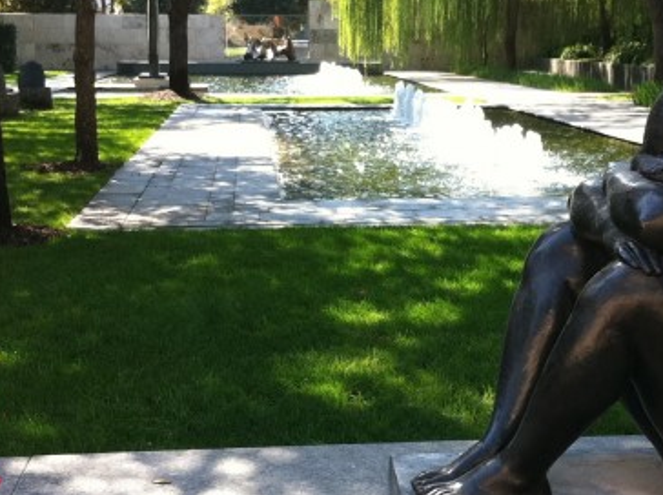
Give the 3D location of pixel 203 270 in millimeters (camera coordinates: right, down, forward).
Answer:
(-900, 163, 8164)

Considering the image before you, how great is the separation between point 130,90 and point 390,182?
18911mm

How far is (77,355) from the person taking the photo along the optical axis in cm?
618

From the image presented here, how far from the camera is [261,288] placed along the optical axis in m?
7.59

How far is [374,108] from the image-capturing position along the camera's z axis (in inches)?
1010

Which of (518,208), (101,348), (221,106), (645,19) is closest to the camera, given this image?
(101,348)

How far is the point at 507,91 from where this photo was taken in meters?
30.3

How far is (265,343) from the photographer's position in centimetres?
638

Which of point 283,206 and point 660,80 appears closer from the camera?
point 283,206

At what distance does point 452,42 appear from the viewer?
3697 cm

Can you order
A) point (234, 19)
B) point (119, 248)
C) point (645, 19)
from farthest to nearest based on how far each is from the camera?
point (234, 19), point (645, 19), point (119, 248)

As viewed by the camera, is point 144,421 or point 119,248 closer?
point 144,421

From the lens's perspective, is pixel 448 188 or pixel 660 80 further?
pixel 660 80

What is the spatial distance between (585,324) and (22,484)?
2.16 m

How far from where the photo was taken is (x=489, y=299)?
7235 millimetres

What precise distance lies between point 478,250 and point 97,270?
2817 mm

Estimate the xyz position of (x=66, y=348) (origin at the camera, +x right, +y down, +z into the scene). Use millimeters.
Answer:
(-1427, 548, 6277)

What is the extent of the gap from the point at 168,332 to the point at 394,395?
1.67 m

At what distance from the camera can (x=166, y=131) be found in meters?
19.1

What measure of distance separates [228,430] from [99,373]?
3.59 ft

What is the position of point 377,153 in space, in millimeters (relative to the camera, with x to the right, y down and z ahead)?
(683, -1365, 16927)

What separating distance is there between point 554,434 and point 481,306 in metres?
4.03

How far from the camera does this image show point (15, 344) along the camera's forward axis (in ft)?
20.8
